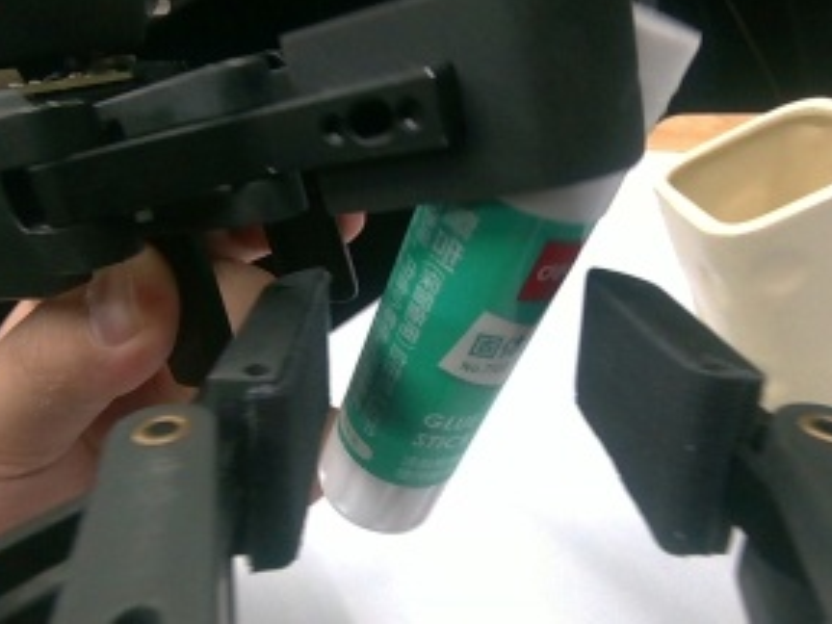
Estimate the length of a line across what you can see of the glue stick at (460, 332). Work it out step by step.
Actual size ~ 2.5 cm
Opposite edges: (386, 290), (513, 363)
Size in the image = sqrt((513 - 386)**2 + (363 - 290)**2) = 146 px
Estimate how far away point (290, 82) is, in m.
0.066
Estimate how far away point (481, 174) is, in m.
0.061
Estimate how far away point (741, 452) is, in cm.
8.1
